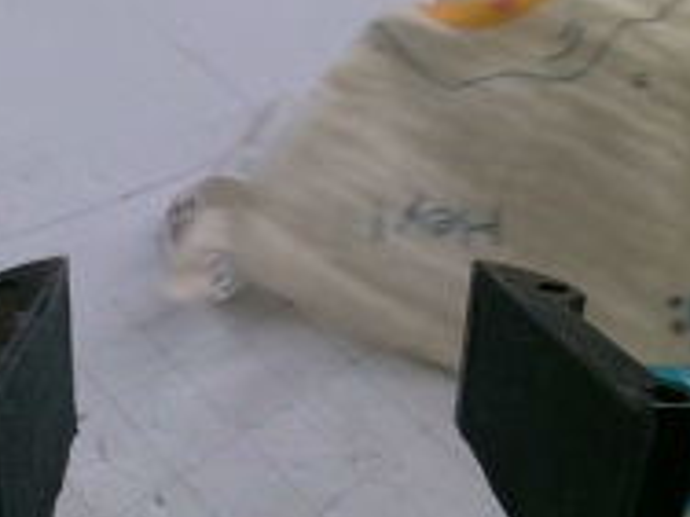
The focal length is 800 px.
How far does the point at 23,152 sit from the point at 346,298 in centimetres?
10.5

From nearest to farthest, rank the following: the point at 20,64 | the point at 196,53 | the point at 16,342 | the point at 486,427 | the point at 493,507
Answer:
the point at 16,342, the point at 486,427, the point at 493,507, the point at 20,64, the point at 196,53

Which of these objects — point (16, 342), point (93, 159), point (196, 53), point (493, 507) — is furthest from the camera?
point (196, 53)

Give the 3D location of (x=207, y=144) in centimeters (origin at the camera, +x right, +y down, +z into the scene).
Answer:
(-4.6, -3.7, 25.9)

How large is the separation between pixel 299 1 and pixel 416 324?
0.21 m

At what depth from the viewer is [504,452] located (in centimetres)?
9.3

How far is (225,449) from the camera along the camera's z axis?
173mm

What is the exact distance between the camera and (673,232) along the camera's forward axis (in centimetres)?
20.5

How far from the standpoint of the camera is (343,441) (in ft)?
0.61

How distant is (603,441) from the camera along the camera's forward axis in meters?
0.08

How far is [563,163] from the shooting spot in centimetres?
20.7

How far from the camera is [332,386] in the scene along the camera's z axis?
19.8 centimetres

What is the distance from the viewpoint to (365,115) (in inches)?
8.22

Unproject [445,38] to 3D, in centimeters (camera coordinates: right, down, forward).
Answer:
(2.4, -5.5, 21.0)

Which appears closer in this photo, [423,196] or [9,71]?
[423,196]

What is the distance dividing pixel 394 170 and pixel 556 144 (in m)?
0.04

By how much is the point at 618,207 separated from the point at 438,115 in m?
0.05

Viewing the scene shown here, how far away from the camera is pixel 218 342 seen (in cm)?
19.6

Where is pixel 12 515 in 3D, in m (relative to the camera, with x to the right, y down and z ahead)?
(-0.031, 0.024, 0.069)

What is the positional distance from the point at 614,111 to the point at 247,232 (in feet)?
0.30

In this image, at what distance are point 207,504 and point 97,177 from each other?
0.11m

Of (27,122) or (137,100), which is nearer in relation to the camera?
(27,122)

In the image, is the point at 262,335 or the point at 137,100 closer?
the point at 262,335
